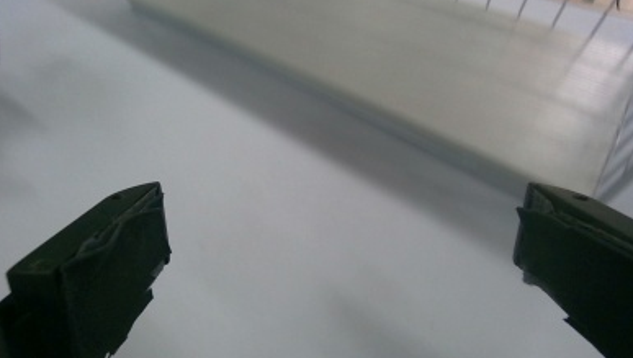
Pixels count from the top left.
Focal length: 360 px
**Question:** Could you estimate how far the rack at pixel (419, 67) is from the camera?
**Answer:** 23.7 centimetres

**Question:** Looking at this photo, what's the depth of the spot at pixel (380, 62)?
**Answer:** 24.2 centimetres

**Question:** please estimate depth for the spot at pixel (560, 314)
**Answer:** 15.4 centimetres

**Question:** Measure how far the spot at pixel (388, 138) and the rack at pixel (419, 67) are from each other.
**Answer:** 5.8 centimetres

**Question:** the depth at the spot at pixel (23, 72)?
**Answer:** 27.5 centimetres

**Question:** When you look at this picture and think about how far things are from the camera, which would you say is nearer, the spot at pixel (285, 345) or the spot at pixel (388, 138)?
**Answer:** the spot at pixel (285, 345)

**Question:** What's the straight distance from the spot at pixel (380, 62) over to the spot at pixel (23, 72)?
**Answer:** 27.9 centimetres

**Question:** Work out how far the spot at pixel (560, 283) is from the camera's viewpoint.
**Answer:** 7.8 centimetres

